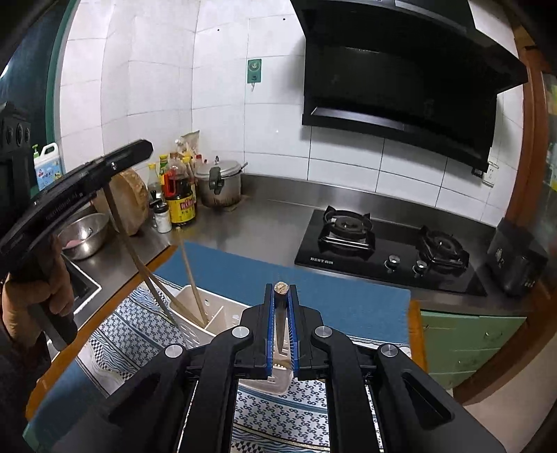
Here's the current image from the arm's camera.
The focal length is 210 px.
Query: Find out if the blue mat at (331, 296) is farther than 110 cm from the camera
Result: Nope
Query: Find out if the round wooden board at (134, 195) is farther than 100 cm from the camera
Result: Nope
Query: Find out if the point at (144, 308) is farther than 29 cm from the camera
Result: Yep
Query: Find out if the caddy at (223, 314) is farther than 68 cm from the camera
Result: Nope
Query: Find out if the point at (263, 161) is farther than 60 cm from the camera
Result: Yep
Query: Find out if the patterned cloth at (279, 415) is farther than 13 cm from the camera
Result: Yep
